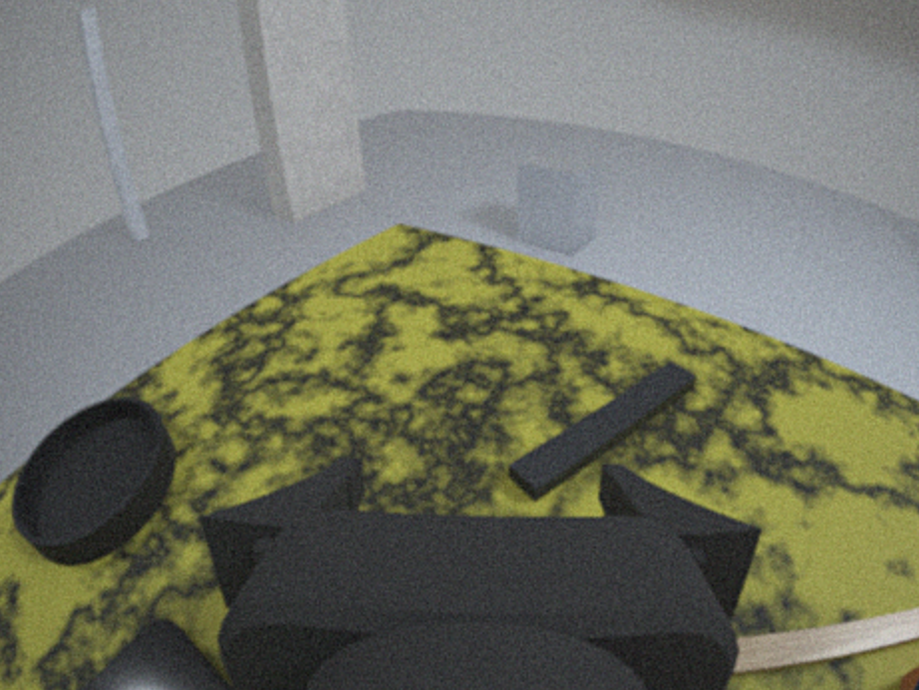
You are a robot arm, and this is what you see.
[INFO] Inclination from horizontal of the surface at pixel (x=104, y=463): 0 degrees
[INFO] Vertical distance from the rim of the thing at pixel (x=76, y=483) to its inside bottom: 0.014 meters
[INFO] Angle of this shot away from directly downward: 54 degrees
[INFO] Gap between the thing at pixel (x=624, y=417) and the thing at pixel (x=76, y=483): 0.173 meters
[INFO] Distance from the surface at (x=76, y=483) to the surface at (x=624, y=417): 0.300 meters
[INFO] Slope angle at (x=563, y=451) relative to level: 0 degrees
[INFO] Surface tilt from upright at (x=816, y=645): 90 degrees
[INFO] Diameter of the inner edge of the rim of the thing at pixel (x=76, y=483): 0.100 meters
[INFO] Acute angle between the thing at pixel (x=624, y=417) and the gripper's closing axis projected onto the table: 38 degrees
